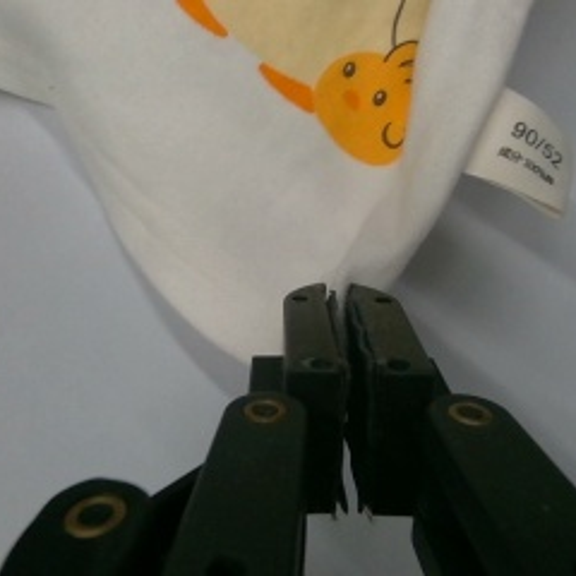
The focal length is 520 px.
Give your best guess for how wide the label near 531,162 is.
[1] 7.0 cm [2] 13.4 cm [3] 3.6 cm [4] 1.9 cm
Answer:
4
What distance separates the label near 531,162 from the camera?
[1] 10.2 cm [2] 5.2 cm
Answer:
1
